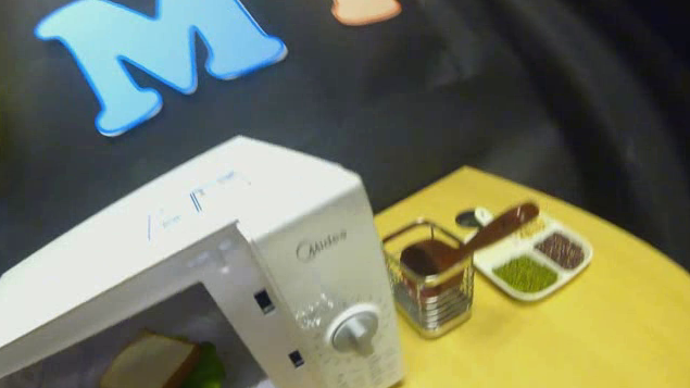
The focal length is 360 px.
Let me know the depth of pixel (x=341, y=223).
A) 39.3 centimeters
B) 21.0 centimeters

B

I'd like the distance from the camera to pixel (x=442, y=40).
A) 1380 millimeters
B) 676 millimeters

B

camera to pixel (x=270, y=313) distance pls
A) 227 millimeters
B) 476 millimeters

A

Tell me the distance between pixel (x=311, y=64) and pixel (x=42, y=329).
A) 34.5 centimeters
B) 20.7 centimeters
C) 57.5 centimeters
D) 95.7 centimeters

C

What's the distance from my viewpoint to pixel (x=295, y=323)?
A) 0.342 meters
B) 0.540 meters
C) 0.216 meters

C

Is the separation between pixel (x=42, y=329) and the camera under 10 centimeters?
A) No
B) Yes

A

